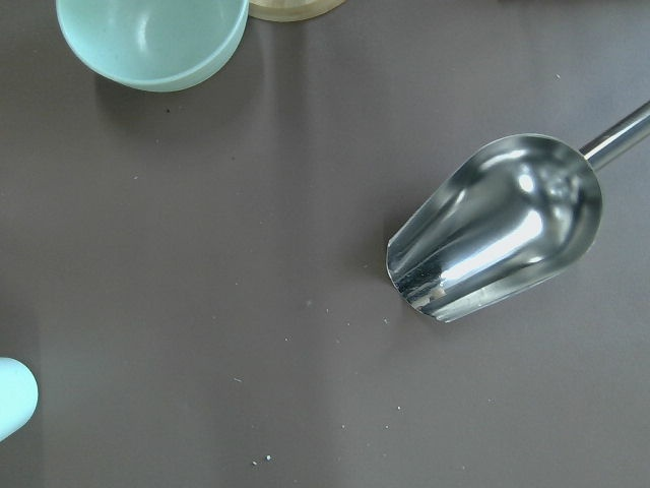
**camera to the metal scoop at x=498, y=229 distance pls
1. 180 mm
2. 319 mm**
2.

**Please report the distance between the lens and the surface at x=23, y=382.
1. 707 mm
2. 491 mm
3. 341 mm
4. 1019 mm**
3.

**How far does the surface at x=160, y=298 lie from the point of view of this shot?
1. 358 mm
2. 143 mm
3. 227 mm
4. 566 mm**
1.

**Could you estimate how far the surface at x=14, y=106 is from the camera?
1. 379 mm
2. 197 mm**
1.

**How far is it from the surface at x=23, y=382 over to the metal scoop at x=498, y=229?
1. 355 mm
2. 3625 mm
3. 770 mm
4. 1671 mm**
1.

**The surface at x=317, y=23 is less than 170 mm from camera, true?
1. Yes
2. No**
2.

